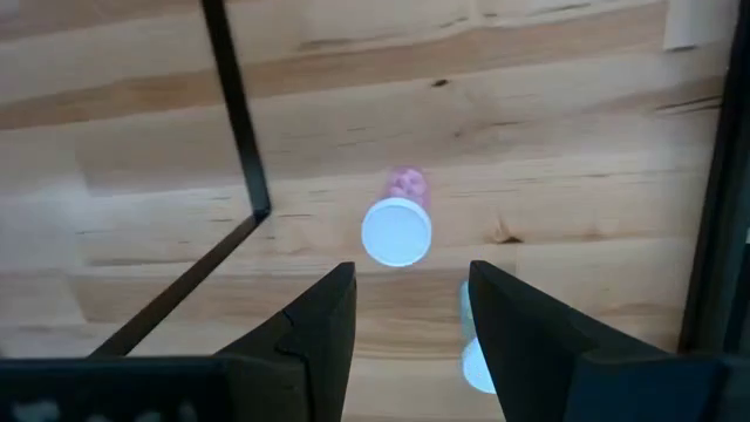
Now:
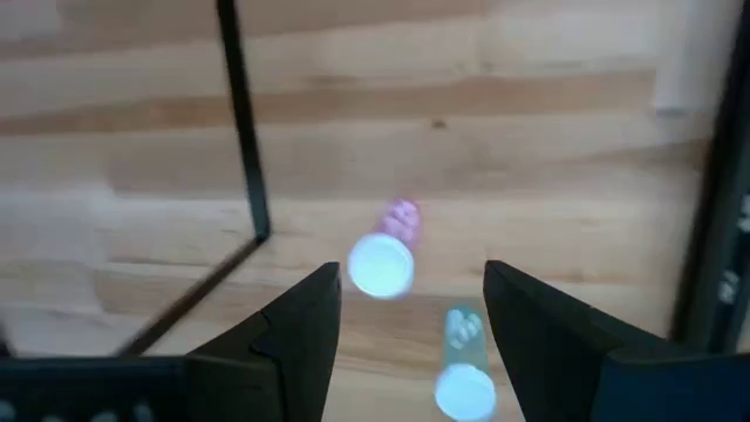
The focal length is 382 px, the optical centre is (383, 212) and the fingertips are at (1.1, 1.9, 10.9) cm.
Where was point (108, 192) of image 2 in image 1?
[83, 189]
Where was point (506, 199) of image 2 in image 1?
[517, 157]
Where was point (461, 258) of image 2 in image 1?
[472, 224]
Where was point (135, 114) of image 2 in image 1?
[110, 98]
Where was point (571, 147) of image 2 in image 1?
[581, 95]
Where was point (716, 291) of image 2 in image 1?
[743, 235]
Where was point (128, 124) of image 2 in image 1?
[103, 111]
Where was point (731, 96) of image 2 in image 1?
[743, 25]
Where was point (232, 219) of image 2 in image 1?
[227, 207]
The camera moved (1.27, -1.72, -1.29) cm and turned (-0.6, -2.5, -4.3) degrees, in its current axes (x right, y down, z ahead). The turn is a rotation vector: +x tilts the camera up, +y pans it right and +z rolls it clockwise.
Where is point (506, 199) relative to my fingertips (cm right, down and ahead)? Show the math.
In image 1: (517, 157)
Lens distortion: small
With the camera's turn undone = (517, 157) rotated by (0.6, 2.5, 4.3) degrees = (540, 163)
Disparity in y = 163 − 199 = -36 px
Pixels from centre = 163 − 212 = -49 px
Depth = (focal length × move down − pixels from centre × move ahead) / disparity = (382 × (-1.72) − (-49) × (-1.29)) / (-36) = (-657.04 − 63.21) / (-36) = -720.25 / (-36) = 20.0 cm
Right of the camera = (x − centre x) × depth / focal length = (506 − 383) × 20.0 / 382 = 6.4 cm
Down from the camera = (y − centre y) × depth / focal length = (199 − 212) × 20.0 / 382 = -0.7 cm
From the fingertips = (right, down, depth) − fingertips = (6.4, -0.7, 20.0) − (1.1, 1.9, 10.9) = (5.3, -2.6, 9.1) cm
Is that point where the fingertips would close? no
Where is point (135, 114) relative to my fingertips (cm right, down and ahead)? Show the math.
In image 1: (110, 98)
Lens distortion: small
With the camera's turn undone = (110, 98) rotated by (0.6, 2.5, 4.3) degrees = (143, 78)
Disparity in y = 78 − 114 = -36 px
Pixels from centre = 78 − 212 = -134 px
Depth = (focal length × move down − pixels from centre × move ahead) / disparity = (382 × (-1.72) − (-134) × (-1.29)) / (-36) = (-657.04 − 172.86) / (-36) = -829.9 / (-36) = 23.1 cm
Right of the camera ≈ -15.2 cm
Down from the camera ≈ -6.0 cm
From the fingertips = (right, down, depth) − fingertips = (-15.2, -6.0, 23.1) − (1.1, 1.9, 10.9) = (-16.3, -7.9, 12.2) cm
Is that point where the fingertips would close? no
